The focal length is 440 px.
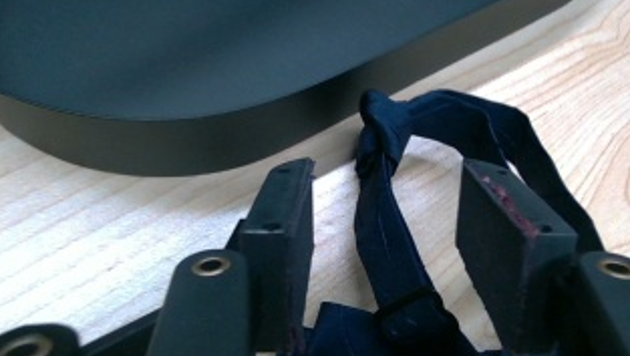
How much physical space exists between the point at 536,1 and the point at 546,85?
0.03 meters

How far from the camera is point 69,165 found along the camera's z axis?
0.14m

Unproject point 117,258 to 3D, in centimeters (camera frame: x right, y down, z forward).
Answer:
(-5.4, 2.2, 12.4)

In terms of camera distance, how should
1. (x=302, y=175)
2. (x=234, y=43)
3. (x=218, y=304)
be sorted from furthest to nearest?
(x=234, y=43) > (x=302, y=175) > (x=218, y=304)

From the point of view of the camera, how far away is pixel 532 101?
0.17 meters

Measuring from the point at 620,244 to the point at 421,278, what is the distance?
0.288 ft

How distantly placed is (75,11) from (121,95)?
0.141ft

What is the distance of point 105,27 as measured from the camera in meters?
0.16

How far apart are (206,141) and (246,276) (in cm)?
6.2

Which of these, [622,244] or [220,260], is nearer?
[220,260]

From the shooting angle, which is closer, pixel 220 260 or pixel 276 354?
pixel 220 260

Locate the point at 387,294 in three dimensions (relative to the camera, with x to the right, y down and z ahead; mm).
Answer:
(18, 28, 105)

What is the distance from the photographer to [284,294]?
0.247 feet

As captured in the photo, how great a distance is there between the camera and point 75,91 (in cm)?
14.6

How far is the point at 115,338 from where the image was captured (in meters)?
0.07

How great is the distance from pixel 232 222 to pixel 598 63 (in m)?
0.17

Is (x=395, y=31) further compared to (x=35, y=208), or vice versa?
(x=395, y=31)

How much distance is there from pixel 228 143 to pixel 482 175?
0.07 metres

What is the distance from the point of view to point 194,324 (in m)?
0.06

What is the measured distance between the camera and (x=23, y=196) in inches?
5.11

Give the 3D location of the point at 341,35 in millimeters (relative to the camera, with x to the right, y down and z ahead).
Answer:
(10, -56, 169)

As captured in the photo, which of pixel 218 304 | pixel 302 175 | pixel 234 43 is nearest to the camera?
pixel 218 304

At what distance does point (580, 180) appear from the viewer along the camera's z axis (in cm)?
14.9
